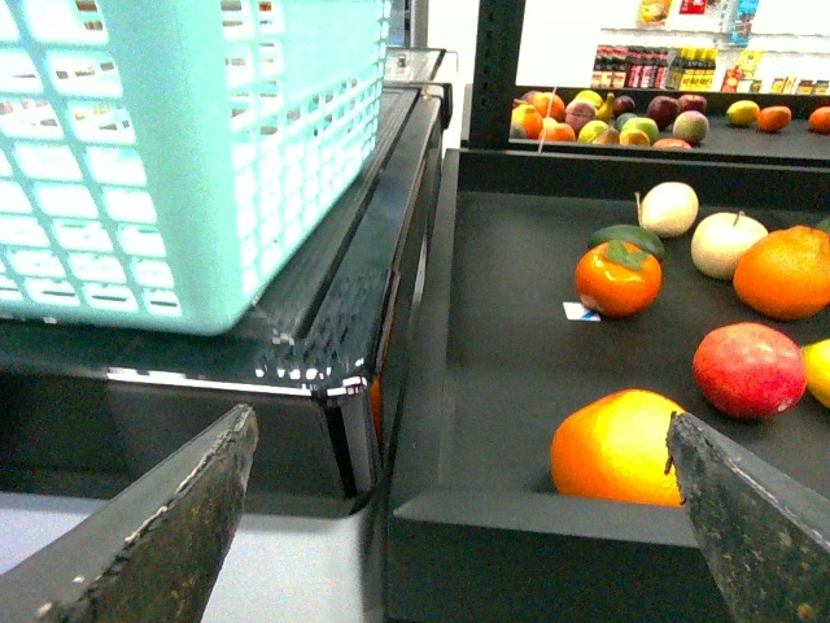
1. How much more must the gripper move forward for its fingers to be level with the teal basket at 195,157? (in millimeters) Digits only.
80
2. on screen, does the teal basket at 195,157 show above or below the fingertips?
above
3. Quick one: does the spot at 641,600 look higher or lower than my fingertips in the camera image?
lower
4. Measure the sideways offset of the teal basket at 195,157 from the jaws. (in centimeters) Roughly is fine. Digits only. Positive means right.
-7
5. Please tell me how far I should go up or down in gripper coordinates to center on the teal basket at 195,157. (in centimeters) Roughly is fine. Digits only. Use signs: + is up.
3
